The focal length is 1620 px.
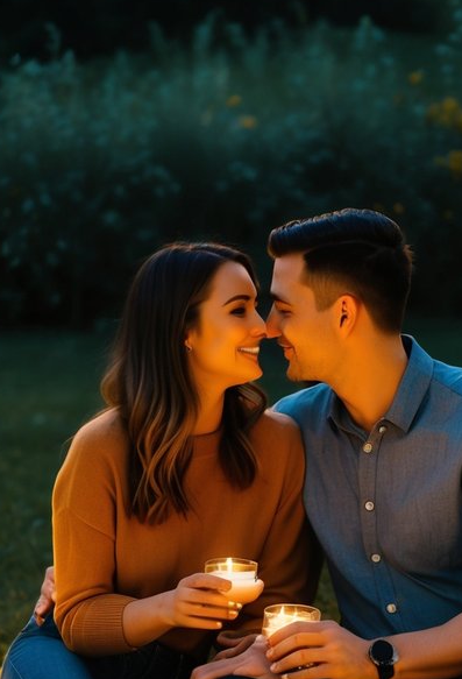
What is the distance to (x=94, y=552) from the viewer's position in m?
3.86

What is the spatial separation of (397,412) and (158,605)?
0.71m

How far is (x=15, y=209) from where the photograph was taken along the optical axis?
10.4 metres

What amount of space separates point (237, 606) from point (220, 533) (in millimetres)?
379

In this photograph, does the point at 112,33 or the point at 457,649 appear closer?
the point at 457,649

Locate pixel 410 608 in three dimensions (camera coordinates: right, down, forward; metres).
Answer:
(0.43, 0.64, 3.84)

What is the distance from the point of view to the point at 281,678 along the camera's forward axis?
141 inches

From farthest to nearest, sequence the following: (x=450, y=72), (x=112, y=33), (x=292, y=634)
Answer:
(x=112, y=33) > (x=450, y=72) > (x=292, y=634)

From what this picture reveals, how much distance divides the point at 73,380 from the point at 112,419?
540cm

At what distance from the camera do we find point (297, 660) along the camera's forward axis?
349cm

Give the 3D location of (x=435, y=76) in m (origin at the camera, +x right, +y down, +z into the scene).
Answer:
(1.97, -2.53, 15.56)

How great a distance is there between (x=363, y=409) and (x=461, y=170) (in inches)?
262

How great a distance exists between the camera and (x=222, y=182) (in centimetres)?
1034

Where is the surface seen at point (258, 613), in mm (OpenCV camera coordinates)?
(70, 681, 4031)

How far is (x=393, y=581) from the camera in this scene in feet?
12.6

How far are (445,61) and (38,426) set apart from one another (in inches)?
180

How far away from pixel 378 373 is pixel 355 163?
22.3 ft

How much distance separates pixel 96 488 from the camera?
384 cm

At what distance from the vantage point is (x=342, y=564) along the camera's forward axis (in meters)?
3.92

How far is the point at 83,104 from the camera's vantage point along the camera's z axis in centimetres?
1080

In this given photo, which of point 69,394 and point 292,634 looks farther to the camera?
point 69,394

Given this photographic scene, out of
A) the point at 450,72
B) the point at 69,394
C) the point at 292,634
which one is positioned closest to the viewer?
the point at 292,634
